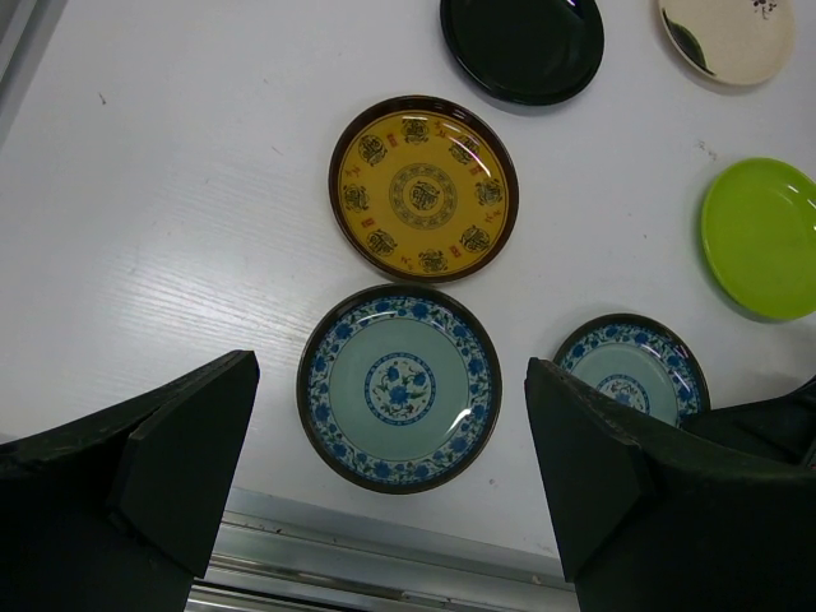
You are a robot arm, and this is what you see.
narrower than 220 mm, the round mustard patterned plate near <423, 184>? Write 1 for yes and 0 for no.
1
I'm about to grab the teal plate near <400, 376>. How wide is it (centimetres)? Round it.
Close to 15 cm.
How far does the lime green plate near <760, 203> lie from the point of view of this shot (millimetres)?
Depth: 466 mm.
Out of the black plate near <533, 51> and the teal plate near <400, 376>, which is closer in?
The teal plate is closest.
